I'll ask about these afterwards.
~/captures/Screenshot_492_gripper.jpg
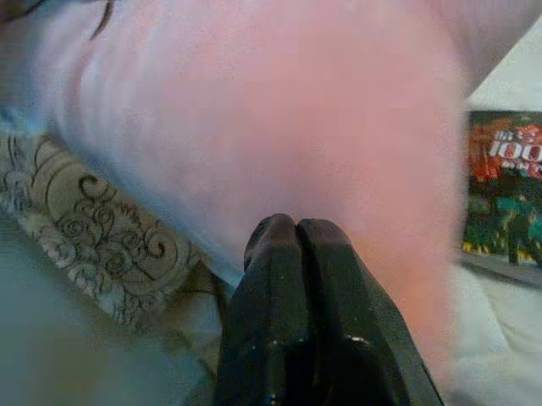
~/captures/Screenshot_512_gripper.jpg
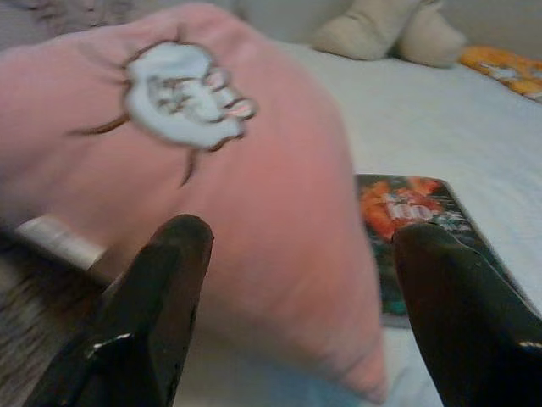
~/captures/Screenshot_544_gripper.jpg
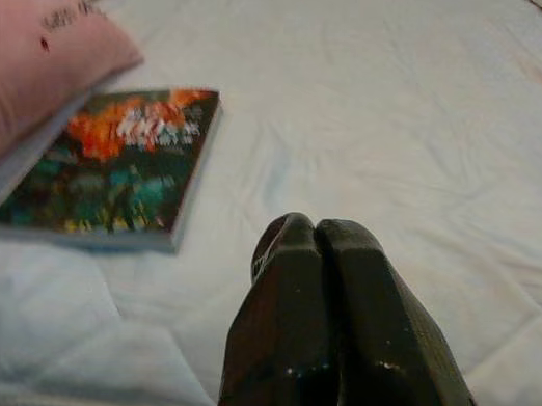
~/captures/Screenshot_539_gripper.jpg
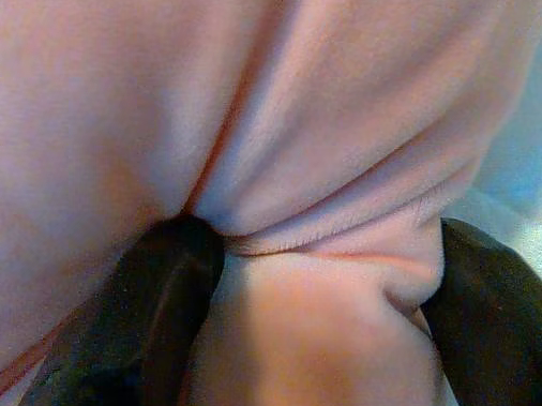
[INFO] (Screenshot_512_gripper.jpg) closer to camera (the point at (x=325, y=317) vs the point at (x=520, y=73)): The point at (x=325, y=317)
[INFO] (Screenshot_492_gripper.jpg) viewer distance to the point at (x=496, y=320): 263 mm
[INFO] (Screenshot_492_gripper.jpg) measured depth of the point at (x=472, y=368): 263 mm
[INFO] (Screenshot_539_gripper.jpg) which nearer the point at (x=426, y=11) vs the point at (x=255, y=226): The point at (x=426, y=11)
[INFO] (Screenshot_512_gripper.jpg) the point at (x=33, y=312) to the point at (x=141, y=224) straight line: 99 mm
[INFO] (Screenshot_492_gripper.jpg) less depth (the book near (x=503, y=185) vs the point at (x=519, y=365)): The point at (x=519, y=365)
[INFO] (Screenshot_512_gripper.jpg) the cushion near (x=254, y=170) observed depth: 180 mm
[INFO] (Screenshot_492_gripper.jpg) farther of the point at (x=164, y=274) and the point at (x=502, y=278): The point at (x=164, y=274)
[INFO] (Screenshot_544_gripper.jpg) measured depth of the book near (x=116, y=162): 376 mm
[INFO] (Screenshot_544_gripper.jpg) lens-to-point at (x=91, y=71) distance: 473 mm
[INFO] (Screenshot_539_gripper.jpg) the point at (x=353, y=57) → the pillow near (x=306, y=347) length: 50 mm
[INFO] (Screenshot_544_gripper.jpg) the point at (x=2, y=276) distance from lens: 315 mm
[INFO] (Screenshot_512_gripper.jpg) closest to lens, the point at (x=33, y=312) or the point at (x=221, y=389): The point at (x=33, y=312)
